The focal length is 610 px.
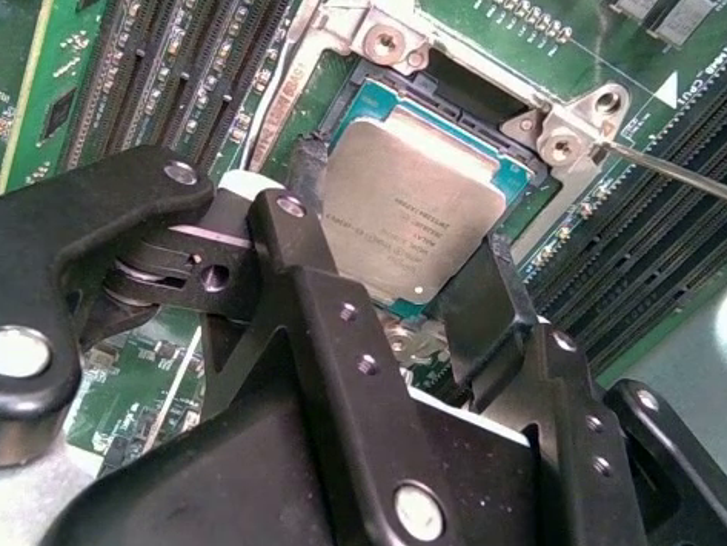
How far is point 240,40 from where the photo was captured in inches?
5.05

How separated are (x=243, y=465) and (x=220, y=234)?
0.164 feet

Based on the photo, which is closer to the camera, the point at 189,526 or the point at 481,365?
the point at 189,526

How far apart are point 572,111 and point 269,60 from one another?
2.70 inches

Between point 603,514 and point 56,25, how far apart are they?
114mm

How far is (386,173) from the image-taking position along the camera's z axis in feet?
0.460

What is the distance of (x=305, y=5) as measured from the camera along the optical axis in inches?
4.90

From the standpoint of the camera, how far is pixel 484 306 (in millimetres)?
136

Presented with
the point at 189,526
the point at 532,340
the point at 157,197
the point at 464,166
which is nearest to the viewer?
the point at 189,526

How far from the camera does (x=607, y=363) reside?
7.14 inches

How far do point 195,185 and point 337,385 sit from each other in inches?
1.98

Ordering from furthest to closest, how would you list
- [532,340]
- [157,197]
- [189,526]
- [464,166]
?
[464,166] > [532,340] > [157,197] > [189,526]

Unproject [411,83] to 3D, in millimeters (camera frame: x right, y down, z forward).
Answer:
(10, -42, 133)

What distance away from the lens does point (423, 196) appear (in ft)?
0.470

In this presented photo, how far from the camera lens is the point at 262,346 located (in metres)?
0.095

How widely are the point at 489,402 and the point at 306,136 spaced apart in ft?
0.236

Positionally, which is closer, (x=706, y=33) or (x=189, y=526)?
(x=189, y=526)

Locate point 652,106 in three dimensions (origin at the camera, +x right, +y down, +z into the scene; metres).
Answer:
(0.065, -0.038, 0.137)

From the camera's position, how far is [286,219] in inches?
4.17

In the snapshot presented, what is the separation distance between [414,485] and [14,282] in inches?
1.95

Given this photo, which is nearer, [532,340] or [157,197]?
[157,197]

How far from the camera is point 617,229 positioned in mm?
155

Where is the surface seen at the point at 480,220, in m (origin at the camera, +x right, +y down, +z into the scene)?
(0.028, -0.013, 0.147)
